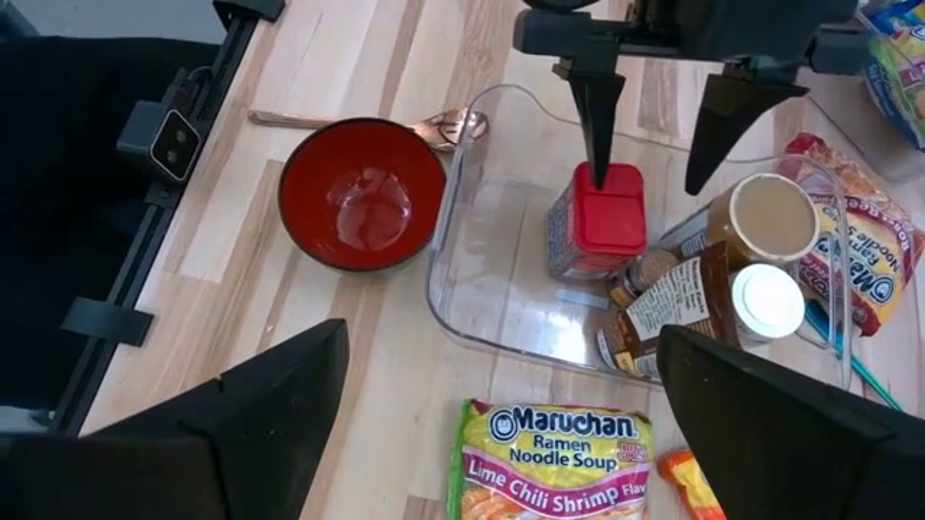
**How far away is the Maruchan ramen packet near column 551, row 461 from the hand's fingertips? In mm, please. Number only.**
233

**In this image, how far are the gripper's fingertips from the red-lidded container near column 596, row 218? In mm, please. Number only.**
220

